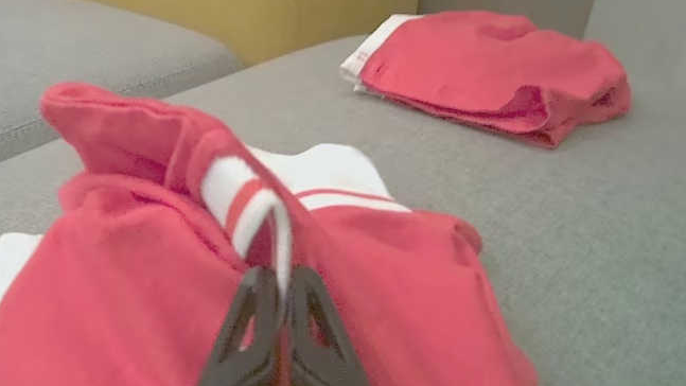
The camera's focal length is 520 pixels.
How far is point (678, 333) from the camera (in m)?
0.20
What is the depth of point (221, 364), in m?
0.08
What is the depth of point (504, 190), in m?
0.27
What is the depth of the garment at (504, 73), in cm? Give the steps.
Real size ≈ 18.6 cm
Edges: (370, 35), (629, 109)
Size in the image = √((629 − 370)² + (109 − 35)²) = 269 px
Depth = focal length × real size / size in the image = 520 × 18.6 / 269 = 36.0 cm
